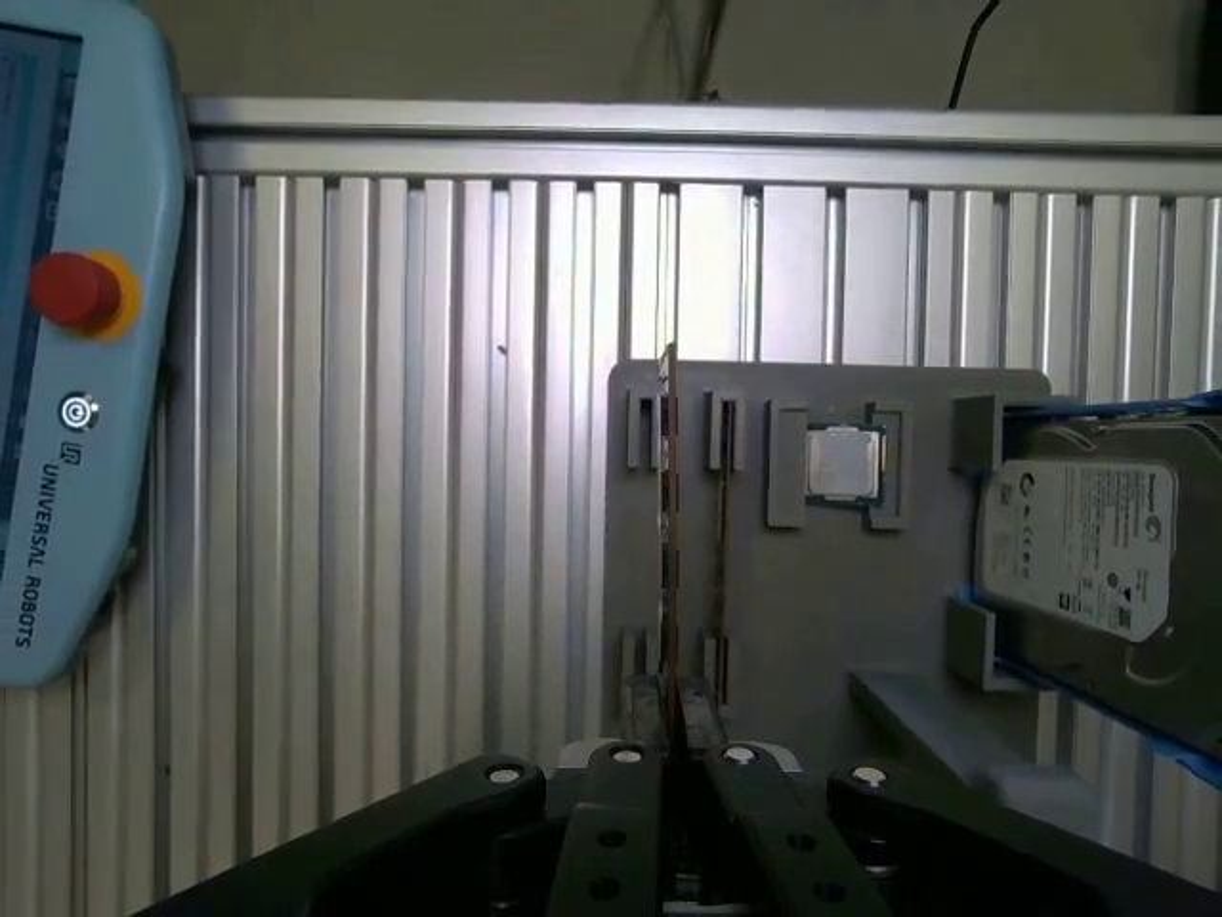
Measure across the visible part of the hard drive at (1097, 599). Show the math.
Real size ~ 10.2 cm
Opposite edges: (1097, 415), (1097, 703)
Size in pixels = 703 - 415 = 288 px
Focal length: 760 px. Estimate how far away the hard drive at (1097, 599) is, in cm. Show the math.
Depth = focal length * real size / size in pixels = 760 * 10.2 / 288 = 26.9 cm
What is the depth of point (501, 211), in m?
0.36
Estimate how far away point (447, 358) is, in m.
0.35
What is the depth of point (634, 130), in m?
0.35
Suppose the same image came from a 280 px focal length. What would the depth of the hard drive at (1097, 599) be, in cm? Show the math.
Depth = focal length * real size / size in pixels = 280 * 10.2 / 288 = 9.9 cm
